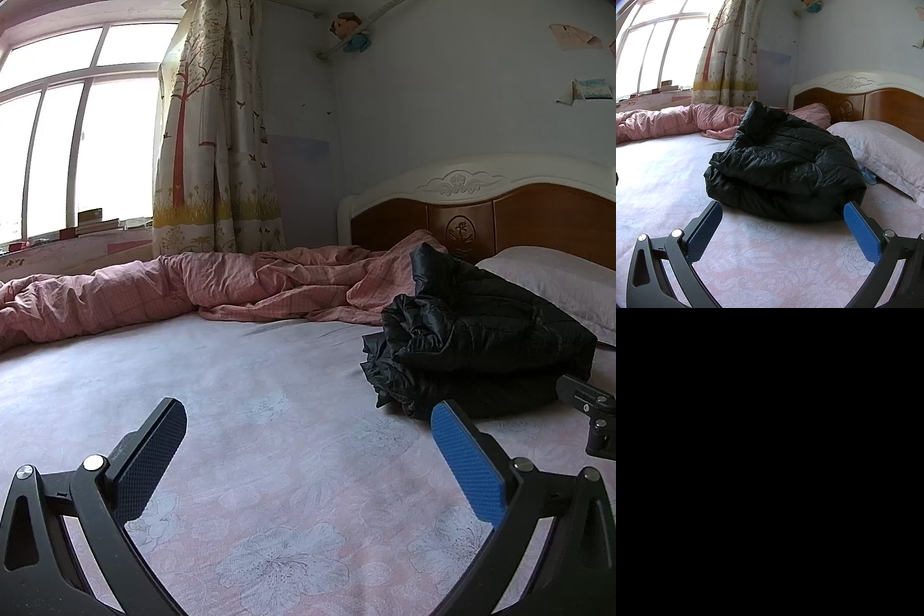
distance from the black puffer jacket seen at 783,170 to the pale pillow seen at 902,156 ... 34 centimeters
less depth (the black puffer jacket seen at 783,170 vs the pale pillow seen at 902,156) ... The black puffer jacket
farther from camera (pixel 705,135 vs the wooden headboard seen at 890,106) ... Pixel 705,135
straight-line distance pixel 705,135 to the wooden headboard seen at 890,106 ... 109 centimeters
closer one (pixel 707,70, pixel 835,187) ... Pixel 835,187
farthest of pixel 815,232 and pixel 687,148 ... Pixel 687,148
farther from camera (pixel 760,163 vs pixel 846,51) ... Pixel 846,51
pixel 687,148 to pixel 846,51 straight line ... 123 centimeters
